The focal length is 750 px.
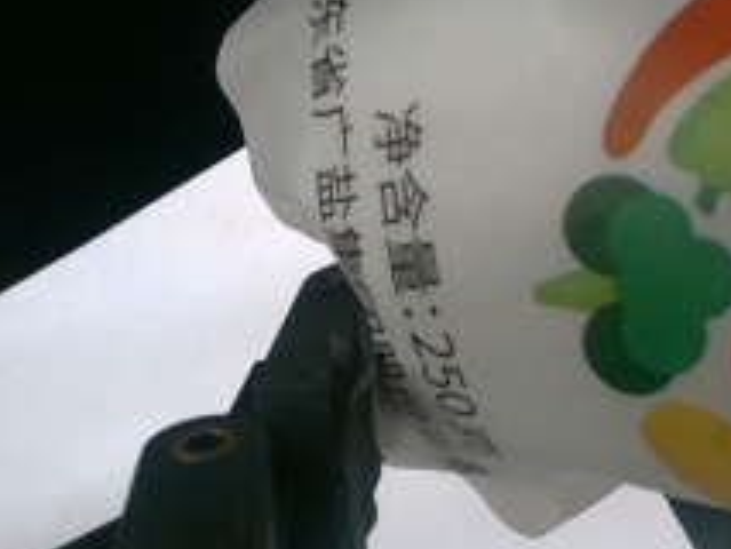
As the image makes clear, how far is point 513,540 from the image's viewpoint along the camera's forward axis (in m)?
0.204

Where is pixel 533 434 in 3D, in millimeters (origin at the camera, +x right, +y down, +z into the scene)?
(17, 16, 75)

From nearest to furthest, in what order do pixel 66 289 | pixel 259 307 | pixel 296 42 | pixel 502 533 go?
1. pixel 296 42
2. pixel 502 533
3. pixel 259 307
4. pixel 66 289

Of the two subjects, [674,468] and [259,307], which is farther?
[259,307]

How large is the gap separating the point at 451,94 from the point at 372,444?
44 mm

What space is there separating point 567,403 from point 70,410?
0.943 ft

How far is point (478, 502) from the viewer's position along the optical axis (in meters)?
0.218

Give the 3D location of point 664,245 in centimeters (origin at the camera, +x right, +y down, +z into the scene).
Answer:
(2.5, -0.2, 5.9)

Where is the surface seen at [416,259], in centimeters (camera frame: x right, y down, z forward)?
(0.5, -0.2, 7.4)

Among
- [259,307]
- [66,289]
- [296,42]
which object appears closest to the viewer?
[296,42]

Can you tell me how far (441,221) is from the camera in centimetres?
7.1

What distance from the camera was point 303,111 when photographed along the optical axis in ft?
0.274

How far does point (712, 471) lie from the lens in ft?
0.214

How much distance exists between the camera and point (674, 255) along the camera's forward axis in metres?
0.059

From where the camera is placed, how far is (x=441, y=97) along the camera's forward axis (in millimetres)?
70

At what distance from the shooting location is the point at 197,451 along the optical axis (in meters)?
0.075

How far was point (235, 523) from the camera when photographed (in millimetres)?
64

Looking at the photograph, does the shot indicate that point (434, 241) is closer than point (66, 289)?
Yes

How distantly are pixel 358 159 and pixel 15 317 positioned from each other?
1.208 feet

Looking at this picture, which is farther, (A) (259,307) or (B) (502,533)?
(A) (259,307)

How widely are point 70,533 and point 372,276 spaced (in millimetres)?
223

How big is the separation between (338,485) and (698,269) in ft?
0.141
